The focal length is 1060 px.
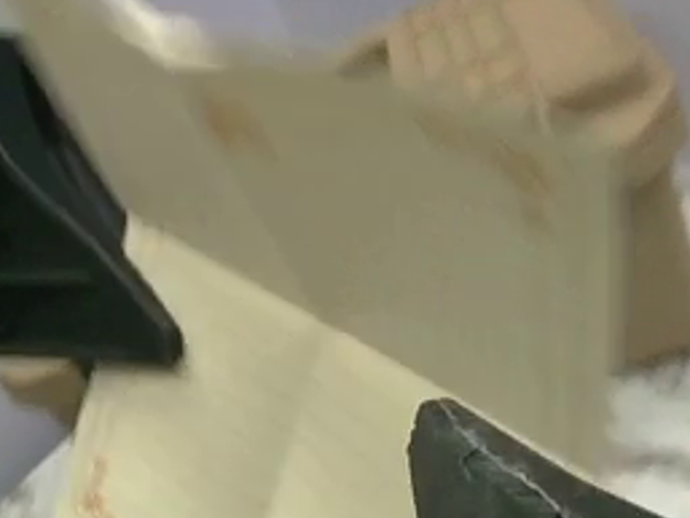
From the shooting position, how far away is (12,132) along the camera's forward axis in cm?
30.5

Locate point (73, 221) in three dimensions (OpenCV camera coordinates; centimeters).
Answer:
(-7.8, -1.1, 29.5)

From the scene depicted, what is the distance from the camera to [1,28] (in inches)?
13.14

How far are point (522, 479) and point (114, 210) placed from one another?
215mm

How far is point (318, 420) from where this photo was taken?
25.8cm

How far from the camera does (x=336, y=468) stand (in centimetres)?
25.5

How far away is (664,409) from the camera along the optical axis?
0.674m

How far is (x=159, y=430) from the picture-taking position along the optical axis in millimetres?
285

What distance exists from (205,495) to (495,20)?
484mm

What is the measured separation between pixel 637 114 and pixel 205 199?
0.385 m

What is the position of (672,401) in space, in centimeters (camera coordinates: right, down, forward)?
(19.6, 8.7, 67.7)

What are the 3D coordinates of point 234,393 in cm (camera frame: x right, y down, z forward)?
(-2.9, 3.5, 27.3)

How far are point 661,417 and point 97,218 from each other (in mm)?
465

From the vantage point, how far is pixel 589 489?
0.110m

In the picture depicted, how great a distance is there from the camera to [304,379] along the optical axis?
26.0 centimetres

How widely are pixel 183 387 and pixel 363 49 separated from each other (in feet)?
1.645

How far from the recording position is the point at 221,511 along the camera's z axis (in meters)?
0.273
